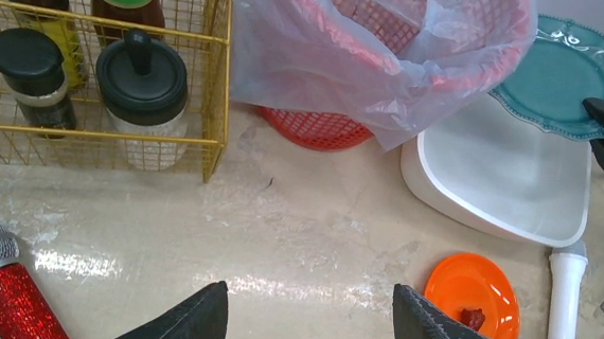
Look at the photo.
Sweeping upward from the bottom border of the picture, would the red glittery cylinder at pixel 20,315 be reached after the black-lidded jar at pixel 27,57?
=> no
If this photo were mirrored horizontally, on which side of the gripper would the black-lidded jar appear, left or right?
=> right
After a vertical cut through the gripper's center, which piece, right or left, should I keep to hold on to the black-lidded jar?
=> left
